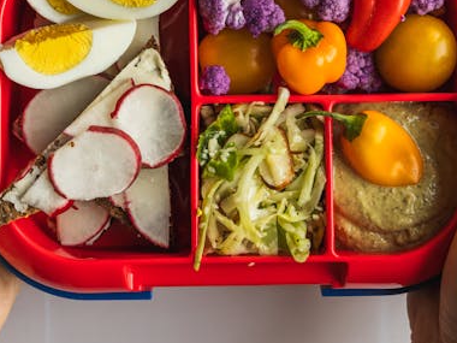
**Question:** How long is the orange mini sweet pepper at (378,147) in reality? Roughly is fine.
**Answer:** 5 cm

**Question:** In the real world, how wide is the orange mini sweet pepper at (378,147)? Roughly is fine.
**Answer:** 3 cm

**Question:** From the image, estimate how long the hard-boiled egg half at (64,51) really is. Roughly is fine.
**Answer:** 6 cm

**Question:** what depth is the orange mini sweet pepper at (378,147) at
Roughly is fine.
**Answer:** 44 cm

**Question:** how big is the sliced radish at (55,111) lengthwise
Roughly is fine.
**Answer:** 4 cm

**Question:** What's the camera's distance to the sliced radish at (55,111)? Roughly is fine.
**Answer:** 45 cm

